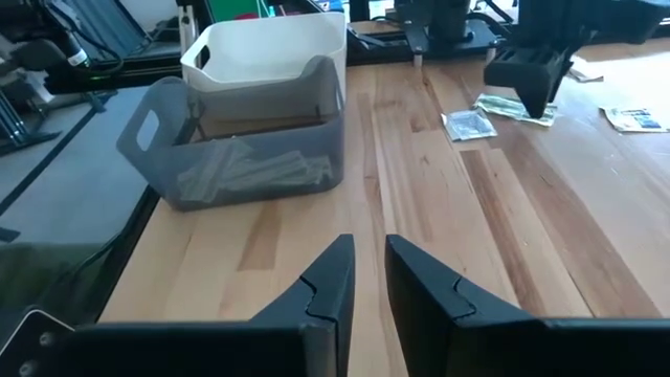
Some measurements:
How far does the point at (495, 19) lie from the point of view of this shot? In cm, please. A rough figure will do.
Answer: 51 centimetres.
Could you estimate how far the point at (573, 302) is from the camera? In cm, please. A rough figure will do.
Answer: Maybe 23 centimetres.
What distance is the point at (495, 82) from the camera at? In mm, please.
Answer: Somewhere near 294 millimetres.
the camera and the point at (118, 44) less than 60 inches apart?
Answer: nope
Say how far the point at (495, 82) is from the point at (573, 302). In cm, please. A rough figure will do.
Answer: Somewhere around 18 centimetres.
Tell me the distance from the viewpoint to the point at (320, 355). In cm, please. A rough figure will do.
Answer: 4 centimetres, roughly.
